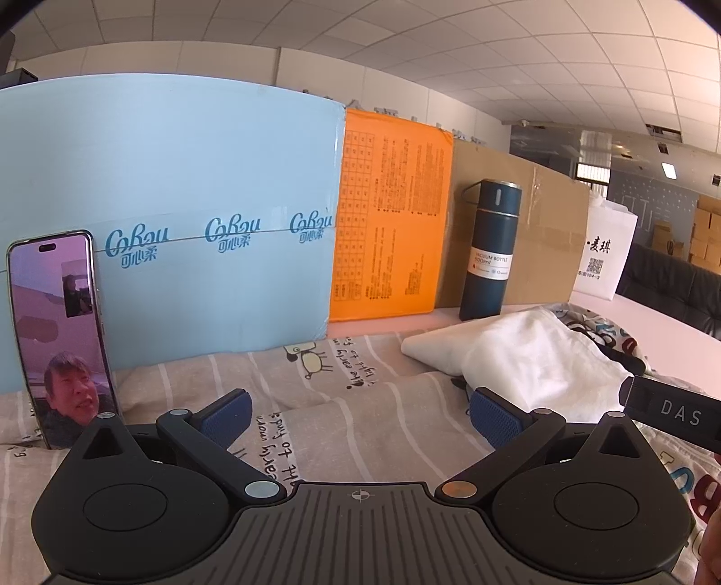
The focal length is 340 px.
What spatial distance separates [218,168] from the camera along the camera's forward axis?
0.240 meters

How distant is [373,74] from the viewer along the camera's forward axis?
3.644 meters

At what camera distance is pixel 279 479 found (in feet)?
0.601

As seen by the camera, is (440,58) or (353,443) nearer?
(353,443)

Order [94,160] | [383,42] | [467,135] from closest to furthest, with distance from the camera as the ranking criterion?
[94,160], [383,42], [467,135]

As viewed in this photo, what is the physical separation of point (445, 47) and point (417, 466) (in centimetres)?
383.4

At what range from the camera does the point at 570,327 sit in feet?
1.385

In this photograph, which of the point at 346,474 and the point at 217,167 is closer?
the point at 346,474

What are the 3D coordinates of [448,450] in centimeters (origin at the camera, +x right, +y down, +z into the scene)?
(6.4, 10.5, 22.8)

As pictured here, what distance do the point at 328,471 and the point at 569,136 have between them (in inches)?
241.59

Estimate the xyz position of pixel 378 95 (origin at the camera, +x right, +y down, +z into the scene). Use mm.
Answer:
(210, -2825, 3804)

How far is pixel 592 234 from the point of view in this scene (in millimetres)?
687

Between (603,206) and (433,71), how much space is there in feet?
12.829

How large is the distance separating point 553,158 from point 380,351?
628.9cm

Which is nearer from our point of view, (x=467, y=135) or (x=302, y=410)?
(x=302, y=410)

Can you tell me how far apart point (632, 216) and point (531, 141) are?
220.39 inches

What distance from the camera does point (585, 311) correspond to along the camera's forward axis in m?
0.441

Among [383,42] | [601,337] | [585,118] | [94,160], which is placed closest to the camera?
[94,160]

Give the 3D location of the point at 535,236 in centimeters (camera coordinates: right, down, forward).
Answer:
(32.1, -13.4, 56.0)

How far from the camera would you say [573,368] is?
315mm

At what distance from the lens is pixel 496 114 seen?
4654 millimetres

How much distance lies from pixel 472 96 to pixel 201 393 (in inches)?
208.85

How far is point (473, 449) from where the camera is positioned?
0.230 m
